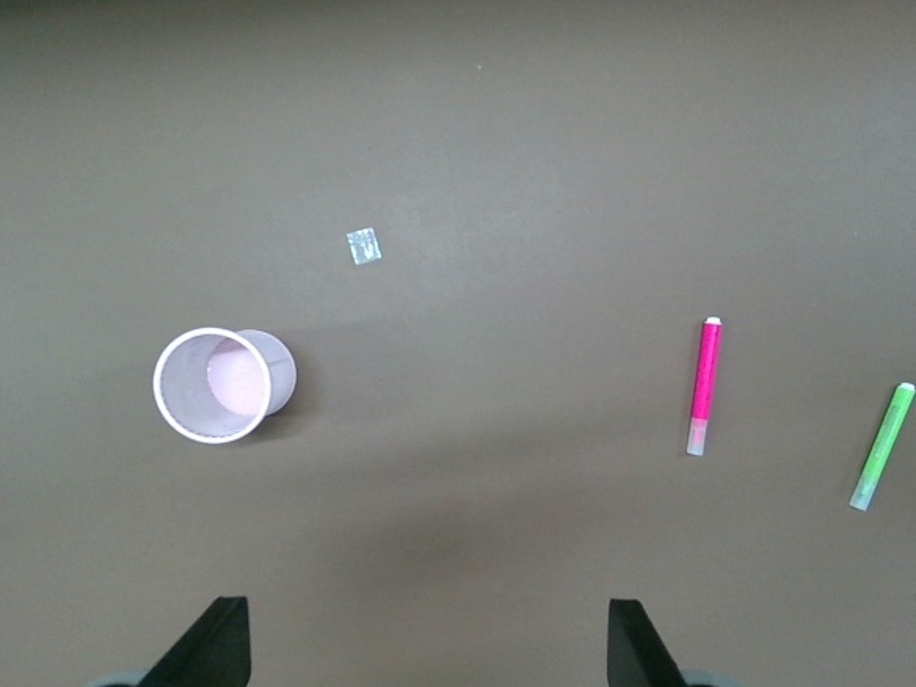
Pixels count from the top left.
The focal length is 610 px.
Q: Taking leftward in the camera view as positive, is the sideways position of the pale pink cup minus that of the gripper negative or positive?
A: Positive
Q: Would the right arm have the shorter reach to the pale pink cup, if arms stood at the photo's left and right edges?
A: No
